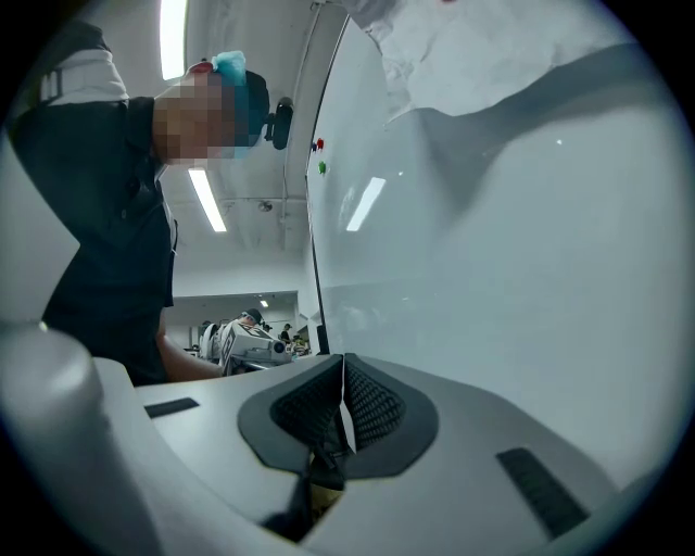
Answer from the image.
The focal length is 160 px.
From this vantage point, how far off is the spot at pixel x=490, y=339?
As far as I can tell, the spot at pixel x=490, y=339 is 0.06 metres from the camera.
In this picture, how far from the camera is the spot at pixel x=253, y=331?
The camera sees the spot at pixel x=253, y=331 at a depth of 0.24 metres.
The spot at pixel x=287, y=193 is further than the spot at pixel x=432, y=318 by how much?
The extra depth of the spot at pixel x=287, y=193 over the spot at pixel x=432, y=318 is 1.99 metres.
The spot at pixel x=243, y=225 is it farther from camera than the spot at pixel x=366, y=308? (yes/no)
yes
